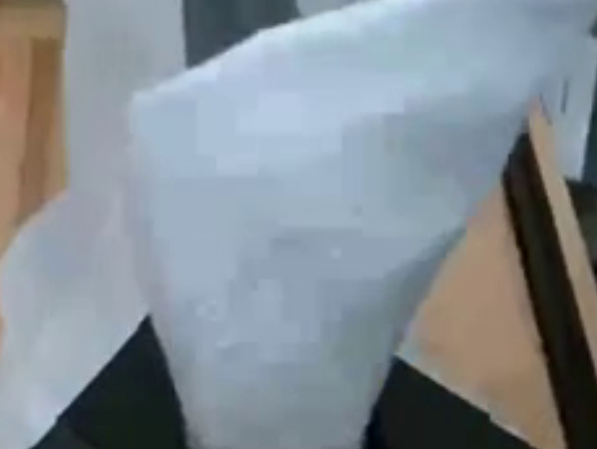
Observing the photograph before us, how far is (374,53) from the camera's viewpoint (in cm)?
7.9

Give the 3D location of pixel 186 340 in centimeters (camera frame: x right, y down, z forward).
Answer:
(-1.0, 1.0, 7.5)

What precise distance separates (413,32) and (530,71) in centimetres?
1.2

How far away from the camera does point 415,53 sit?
0.262 feet

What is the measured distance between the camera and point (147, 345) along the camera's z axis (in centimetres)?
8.8

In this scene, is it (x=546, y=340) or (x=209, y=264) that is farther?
(x=546, y=340)

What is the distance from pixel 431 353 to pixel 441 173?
0.455 metres

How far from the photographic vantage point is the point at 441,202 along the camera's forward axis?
80 mm

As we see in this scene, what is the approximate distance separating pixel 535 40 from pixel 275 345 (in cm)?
3.8

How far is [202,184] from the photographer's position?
0.077 meters

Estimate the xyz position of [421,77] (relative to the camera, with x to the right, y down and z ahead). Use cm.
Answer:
(1.1, -1.4, 8.0)

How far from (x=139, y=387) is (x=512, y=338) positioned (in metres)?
0.483

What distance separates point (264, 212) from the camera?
77 mm

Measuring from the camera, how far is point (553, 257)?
551 mm

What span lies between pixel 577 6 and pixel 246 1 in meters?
0.033

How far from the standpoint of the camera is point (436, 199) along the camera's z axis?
0.261ft

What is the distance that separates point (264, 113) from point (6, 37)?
606 millimetres

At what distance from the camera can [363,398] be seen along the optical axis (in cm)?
8.0

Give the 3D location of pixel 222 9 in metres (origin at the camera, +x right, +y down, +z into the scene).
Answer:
(-0.008, -0.023, 0.090)
